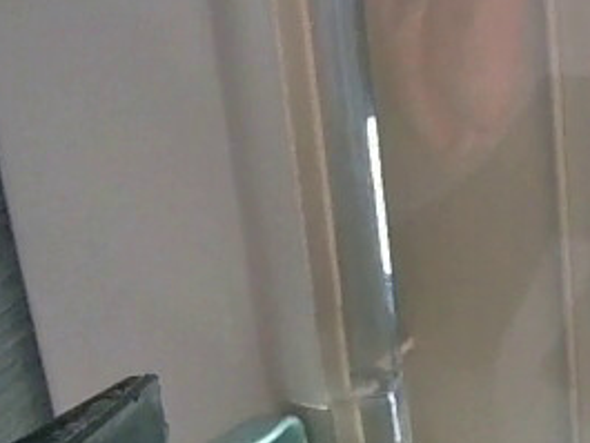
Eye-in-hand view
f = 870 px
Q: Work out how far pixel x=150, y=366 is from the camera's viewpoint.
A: The depth is 8.0in.
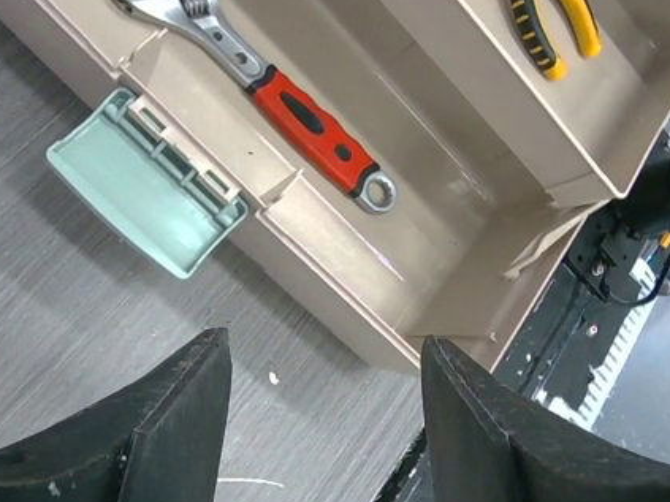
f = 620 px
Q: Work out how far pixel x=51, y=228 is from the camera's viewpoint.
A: The depth is 14.9in.
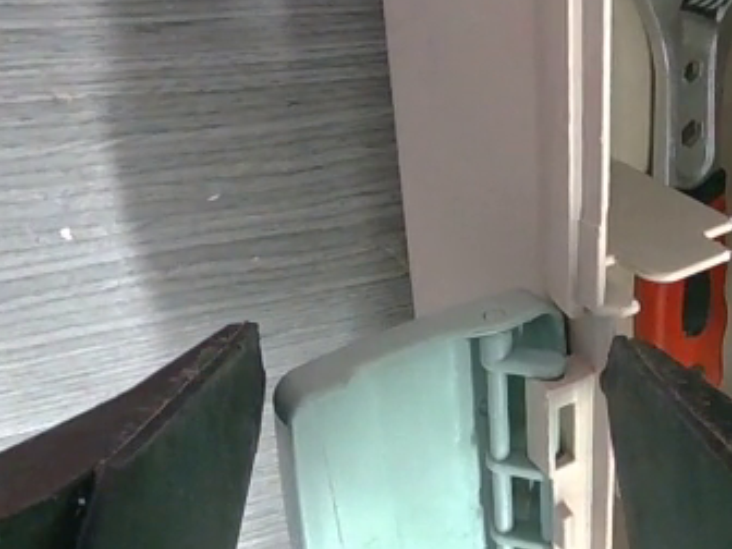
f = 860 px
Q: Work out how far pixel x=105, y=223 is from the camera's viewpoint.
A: The depth is 8.6in.
